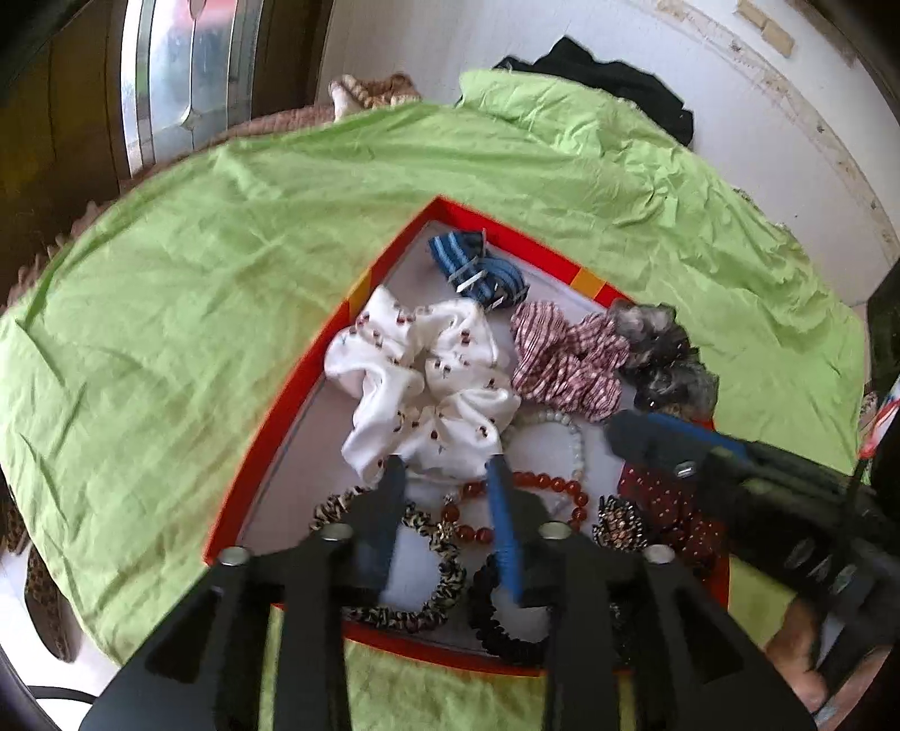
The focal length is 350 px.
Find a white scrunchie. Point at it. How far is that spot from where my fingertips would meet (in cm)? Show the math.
Where the fingertips would meet: at (447, 466), depth: about 13.1 cm
White scrunchie: at (451, 437), depth: about 13.7 cm
Ahead = object depth - fingertip depth = 13.7 - 13.1 = 0.6 cm
Right of the fingertips: about 0.2 cm
Down from the fingertips: about -1.0 cm
Straight-line distance = sqrt(ahead^2 + right^2 + down^2) = sqrt(0.6^2 + 0.2^2 + (-1.0)^2) = 1.2 cm
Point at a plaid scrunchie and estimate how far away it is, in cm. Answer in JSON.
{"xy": [567, 364], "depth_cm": 17.3}
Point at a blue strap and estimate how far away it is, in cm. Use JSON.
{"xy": [460, 255], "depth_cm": 19.2}
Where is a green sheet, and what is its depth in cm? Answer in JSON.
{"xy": [167, 303], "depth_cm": 14.9}
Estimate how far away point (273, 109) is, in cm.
63.4
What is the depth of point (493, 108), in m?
0.456
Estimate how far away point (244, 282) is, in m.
0.167
